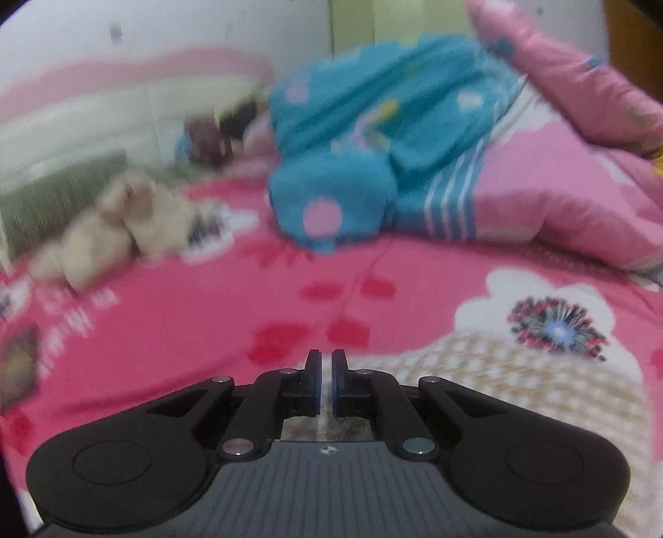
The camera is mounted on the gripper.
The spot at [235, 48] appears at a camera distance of 1.118 m.
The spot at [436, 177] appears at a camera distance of 0.445 m.
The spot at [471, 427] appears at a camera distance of 0.061 m.
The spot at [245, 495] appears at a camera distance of 0.043 m.
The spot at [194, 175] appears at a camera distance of 0.903 m.
